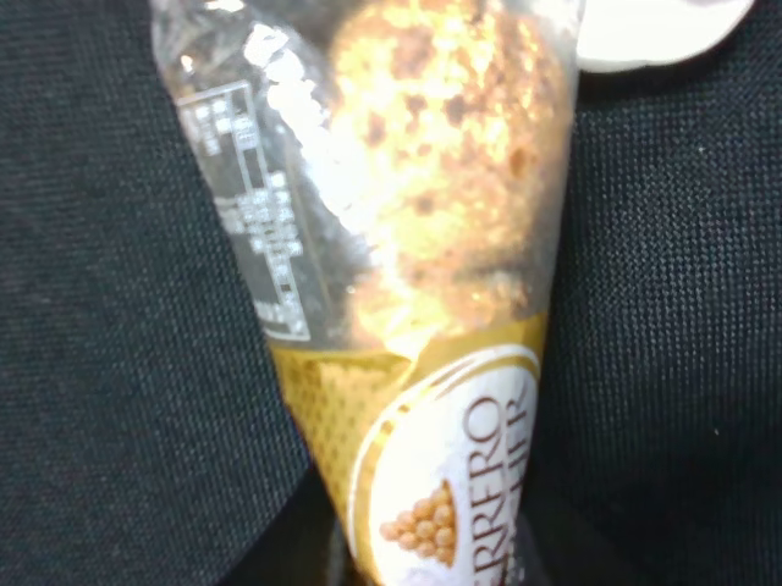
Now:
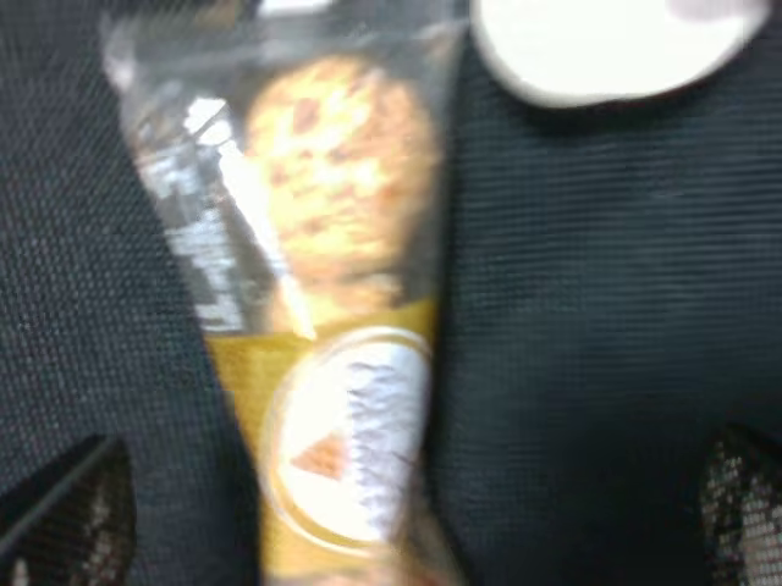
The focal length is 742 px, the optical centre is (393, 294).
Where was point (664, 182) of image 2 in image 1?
[685, 138]
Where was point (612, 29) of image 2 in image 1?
[638, 6]
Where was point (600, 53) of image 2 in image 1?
[628, 26]
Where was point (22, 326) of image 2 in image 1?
[140, 274]
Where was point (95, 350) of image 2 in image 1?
[201, 294]
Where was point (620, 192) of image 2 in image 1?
[647, 148]
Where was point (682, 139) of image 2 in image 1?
[700, 101]
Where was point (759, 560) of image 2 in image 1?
out of view
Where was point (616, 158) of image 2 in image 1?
[643, 118]
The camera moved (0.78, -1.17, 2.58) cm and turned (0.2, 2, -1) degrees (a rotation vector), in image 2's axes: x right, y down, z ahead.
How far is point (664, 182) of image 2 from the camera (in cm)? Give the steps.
Same point in image 1: (685, 138)
Lens distortion: small
Without the rotation = (685, 138) rotated by (-0.2, -2, 1) degrees = (658, 148)
Shift in y = 148 - 182 = -34 px
Pixels from centre = 148 - 294 = -146 px
Depth = (focal length * move down - pixels from centre * move ahead) / shift = (742 * (-1.17) - (-146) * 2.58) / (-34) = (-868.14 - (-376.68)) / (-34) = -491.46 / (-34) = 14.5 cm
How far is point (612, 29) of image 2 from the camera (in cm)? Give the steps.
Same point in image 1: (638, 6)
Lens distortion: small
Without the rotation = (638, 6) rotated by (-0.2, -2, 1) degrees = (614, 16)
Shift in y = 16 - 29 = -13 px
Pixels from centre = 16 - 294 = -278 px
Depth = (focal length * move down - pixels from centre * move ahead) / shift = (742 * (-1.17) - (-278) * 2.58) / (-13) = (-868.14 - (-717.24)) / (-13) = -150.9 / (-13) = 11.6 cm
